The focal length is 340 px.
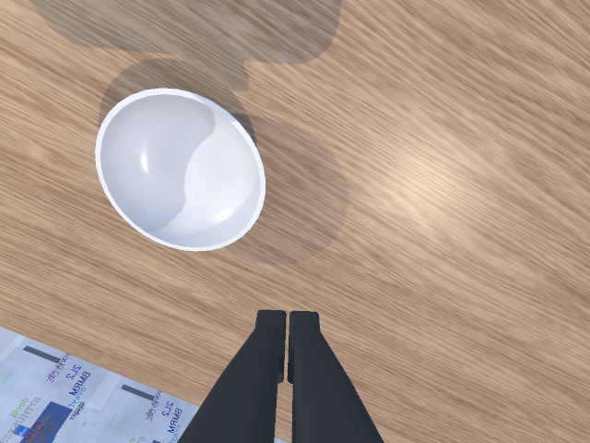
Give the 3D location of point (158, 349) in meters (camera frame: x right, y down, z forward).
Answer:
(-0.126, 0.118, 0.314)

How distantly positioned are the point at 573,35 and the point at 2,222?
0.384 metres

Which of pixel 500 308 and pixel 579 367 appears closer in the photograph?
pixel 500 308

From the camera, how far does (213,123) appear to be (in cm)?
20.1

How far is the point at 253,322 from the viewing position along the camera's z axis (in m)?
0.287

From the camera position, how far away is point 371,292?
0.855 ft

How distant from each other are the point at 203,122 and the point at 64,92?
0.286ft

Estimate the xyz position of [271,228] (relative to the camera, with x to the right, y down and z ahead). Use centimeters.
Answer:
(-1.7, 0.5, 24.1)

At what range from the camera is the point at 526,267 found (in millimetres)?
238

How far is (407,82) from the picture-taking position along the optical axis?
18.8 centimetres

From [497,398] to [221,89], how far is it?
34.3 cm

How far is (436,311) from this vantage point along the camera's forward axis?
0.264 meters

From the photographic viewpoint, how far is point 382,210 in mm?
227

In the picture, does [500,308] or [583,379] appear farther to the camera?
[583,379]

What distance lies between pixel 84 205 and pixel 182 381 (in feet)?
0.640

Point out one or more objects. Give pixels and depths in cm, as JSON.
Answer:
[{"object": "bowl", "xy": [180, 169], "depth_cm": 22.0}]

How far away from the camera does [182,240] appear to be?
22.5 centimetres

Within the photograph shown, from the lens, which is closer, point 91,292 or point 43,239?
point 43,239
